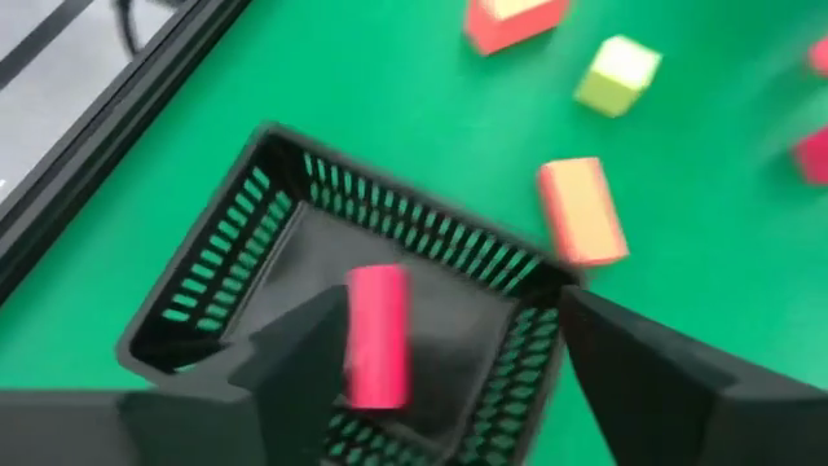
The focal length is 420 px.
- offset from gripper axis to the magenta-pink block (millimeters): left by 29, down by 53
- remaining TCP advance to the magenta-pink block (millimeters): 70
